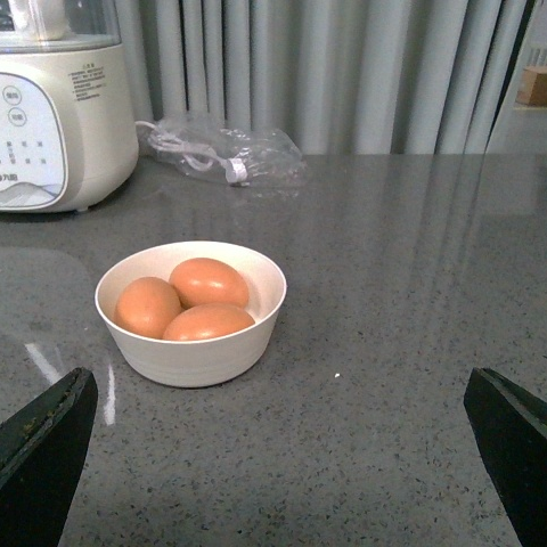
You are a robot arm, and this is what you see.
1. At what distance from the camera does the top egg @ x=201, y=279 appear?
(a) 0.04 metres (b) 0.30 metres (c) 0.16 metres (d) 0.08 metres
b
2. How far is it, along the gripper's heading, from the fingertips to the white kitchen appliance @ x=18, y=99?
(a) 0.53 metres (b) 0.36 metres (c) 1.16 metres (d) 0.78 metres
b
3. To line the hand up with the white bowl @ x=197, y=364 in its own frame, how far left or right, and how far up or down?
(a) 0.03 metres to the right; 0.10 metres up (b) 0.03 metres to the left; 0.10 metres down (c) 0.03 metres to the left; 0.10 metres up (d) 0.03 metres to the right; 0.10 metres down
b
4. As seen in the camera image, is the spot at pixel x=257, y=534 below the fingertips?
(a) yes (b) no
a
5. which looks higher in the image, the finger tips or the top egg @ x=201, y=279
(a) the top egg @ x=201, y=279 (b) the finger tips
a
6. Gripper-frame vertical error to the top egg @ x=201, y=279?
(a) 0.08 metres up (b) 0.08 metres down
b
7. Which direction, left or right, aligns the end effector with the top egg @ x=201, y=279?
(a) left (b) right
a
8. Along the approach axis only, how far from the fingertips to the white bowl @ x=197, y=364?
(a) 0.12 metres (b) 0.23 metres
a
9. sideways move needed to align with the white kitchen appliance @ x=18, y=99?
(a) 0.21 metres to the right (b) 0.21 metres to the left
b
